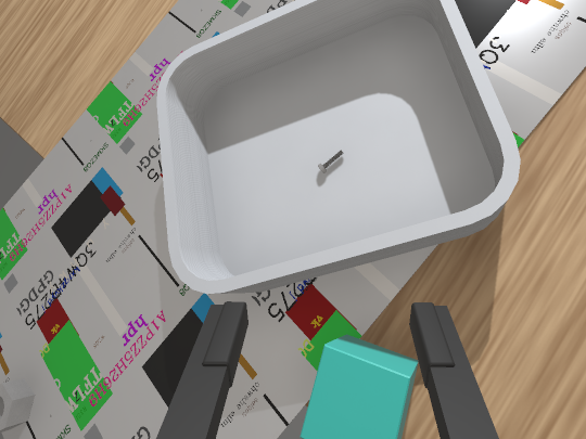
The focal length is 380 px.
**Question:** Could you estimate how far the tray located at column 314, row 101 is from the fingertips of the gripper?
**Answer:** 18.5 centimeters

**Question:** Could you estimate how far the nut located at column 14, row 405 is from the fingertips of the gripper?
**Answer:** 30.4 centimeters

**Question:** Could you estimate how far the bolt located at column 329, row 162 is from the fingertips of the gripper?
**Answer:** 13.8 centimeters

